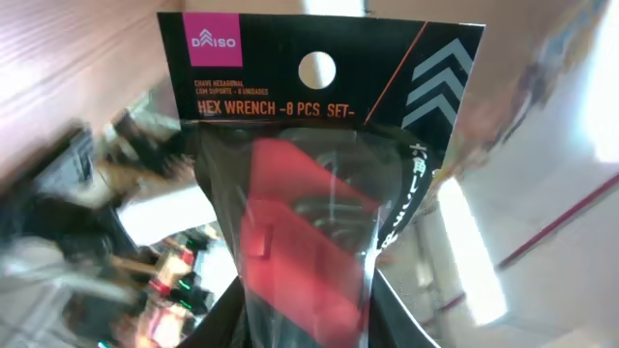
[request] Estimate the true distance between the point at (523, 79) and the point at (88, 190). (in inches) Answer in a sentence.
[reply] The point at (523, 79) and the point at (88, 190) are 101.8 in apart.
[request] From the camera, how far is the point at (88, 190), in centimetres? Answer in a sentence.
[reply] The range from the camera to the point at (88, 190) is 50.6 cm.
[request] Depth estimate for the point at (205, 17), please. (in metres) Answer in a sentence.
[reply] From where the picture was taken, the point at (205, 17) is about 0.078 m away.
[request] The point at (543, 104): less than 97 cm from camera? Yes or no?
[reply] no
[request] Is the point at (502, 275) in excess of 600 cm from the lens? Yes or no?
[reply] no
